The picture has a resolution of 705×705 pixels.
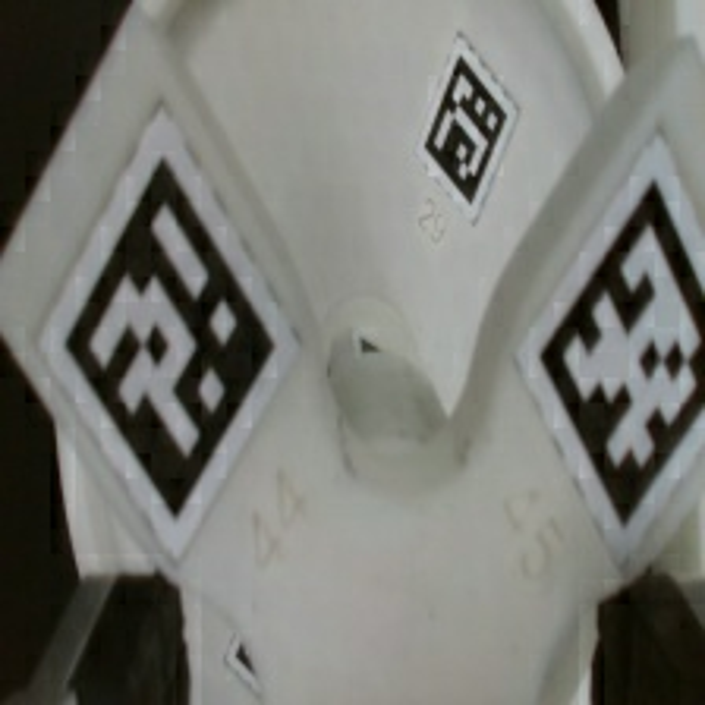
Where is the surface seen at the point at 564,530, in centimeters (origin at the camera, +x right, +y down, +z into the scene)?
(2.8, 1.4, 6.6)

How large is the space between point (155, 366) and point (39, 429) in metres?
0.155

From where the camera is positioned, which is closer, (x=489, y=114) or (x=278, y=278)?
(x=278, y=278)

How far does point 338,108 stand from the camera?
6.72 inches

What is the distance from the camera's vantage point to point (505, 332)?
0.209ft

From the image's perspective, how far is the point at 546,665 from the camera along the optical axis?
0.227 feet

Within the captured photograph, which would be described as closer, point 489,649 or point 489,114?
point 489,649

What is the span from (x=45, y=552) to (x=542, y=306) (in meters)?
0.194

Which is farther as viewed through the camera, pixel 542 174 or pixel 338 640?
pixel 542 174

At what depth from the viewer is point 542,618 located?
68 mm

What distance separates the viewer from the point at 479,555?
0.216 ft

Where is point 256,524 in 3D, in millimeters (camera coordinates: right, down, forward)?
(-13, 13, 63)

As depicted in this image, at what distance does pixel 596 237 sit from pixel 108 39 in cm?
16.5

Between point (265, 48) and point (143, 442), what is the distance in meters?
0.125

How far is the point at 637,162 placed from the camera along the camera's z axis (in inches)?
2.43

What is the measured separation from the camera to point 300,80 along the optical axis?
16.9 cm

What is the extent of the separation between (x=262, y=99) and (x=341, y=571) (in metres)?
0.126

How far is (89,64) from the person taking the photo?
0.170 meters

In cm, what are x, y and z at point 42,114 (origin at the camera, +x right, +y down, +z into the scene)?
(-10.9, -4.5, 17.2)

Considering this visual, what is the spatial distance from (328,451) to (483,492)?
20 mm

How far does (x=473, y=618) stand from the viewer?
0.220 ft
